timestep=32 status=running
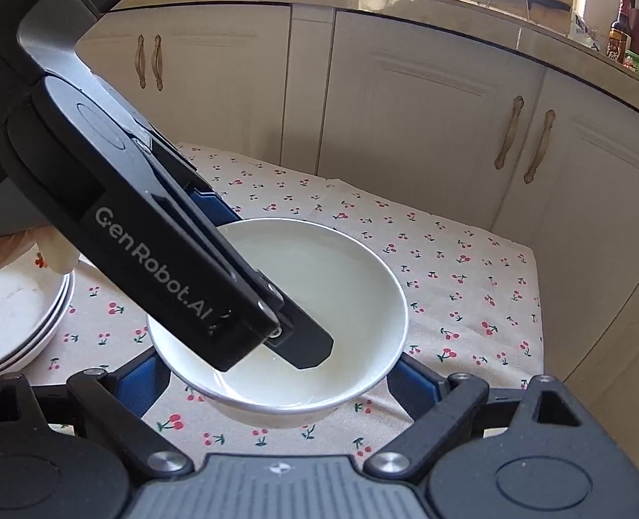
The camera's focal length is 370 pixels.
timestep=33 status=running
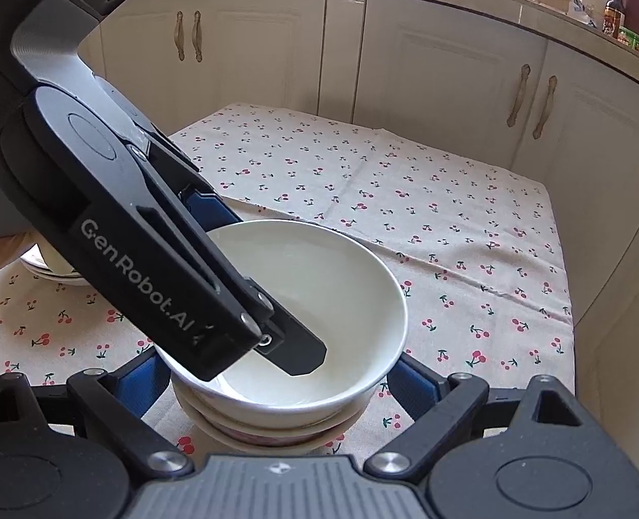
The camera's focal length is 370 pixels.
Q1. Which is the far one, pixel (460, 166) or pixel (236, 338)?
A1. pixel (460, 166)

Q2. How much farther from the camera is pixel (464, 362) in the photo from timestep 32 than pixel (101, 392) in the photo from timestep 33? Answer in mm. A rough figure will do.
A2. 205 millimeters

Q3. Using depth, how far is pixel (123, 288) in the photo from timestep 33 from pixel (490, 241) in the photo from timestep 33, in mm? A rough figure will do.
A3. about 375 millimeters

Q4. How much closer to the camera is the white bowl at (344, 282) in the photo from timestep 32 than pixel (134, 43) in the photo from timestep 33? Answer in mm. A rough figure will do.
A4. 686 millimeters

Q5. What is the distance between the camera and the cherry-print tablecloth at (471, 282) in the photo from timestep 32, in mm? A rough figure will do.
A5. about 366 millimeters

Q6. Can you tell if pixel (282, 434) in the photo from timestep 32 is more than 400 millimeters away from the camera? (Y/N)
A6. N

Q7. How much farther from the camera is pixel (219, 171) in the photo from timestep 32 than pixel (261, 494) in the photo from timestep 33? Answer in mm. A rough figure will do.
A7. 444 millimeters

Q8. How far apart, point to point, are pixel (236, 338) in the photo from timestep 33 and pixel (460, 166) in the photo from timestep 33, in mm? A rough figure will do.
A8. about 503 millimeters

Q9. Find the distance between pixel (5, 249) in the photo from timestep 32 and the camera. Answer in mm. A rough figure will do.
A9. about 101 millimeters

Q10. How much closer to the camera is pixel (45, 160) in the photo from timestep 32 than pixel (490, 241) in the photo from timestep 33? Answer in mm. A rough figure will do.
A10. 315 millimeters

